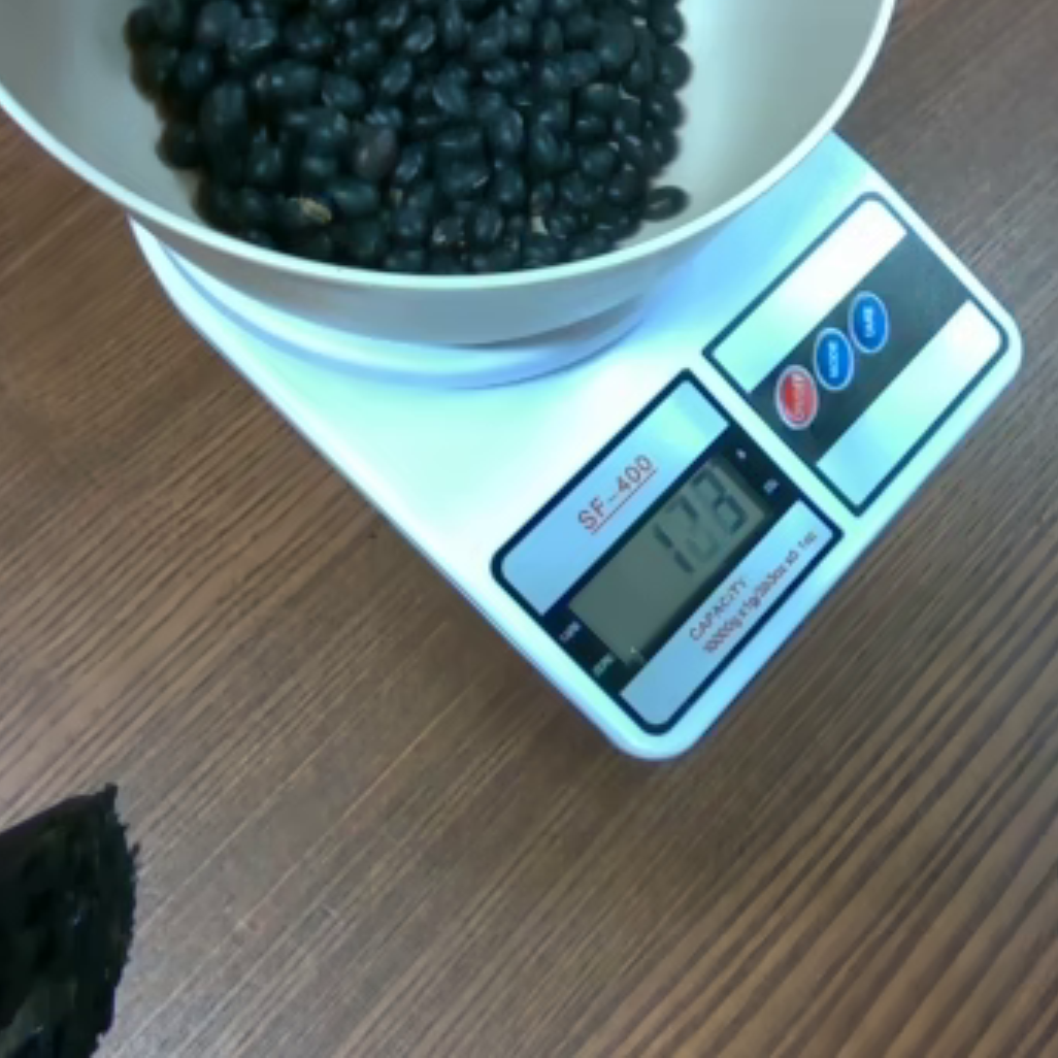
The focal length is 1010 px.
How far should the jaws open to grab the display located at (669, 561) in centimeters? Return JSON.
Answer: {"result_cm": 2.0}
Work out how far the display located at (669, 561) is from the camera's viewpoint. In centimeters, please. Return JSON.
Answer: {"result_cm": 23.4}
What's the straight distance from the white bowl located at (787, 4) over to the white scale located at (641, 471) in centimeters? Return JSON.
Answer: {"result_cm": 10.6}
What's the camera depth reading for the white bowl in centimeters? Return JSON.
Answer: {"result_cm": 21.4}
